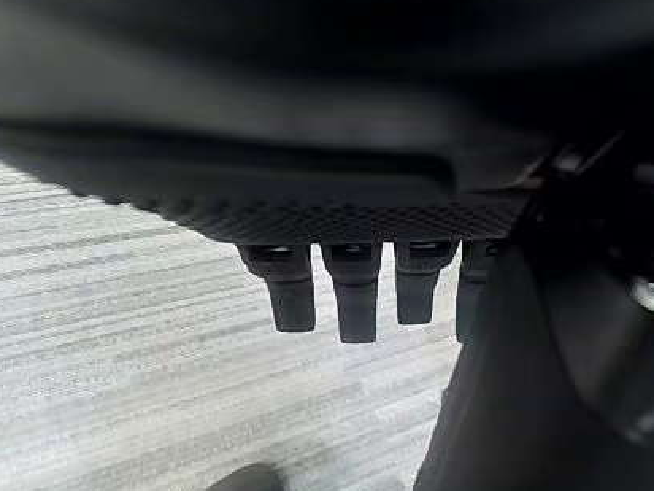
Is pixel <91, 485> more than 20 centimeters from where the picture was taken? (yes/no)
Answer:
yes
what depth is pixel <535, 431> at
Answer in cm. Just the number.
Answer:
5.5
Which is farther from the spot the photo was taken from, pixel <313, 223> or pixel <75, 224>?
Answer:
pixel <75, 224>
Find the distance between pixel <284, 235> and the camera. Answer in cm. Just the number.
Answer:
9.3
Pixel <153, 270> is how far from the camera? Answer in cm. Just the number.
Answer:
60.9
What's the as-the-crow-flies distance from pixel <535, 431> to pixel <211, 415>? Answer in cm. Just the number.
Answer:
53.7
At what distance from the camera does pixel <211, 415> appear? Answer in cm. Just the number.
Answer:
54.2
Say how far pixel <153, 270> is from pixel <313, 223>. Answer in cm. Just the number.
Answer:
56.4
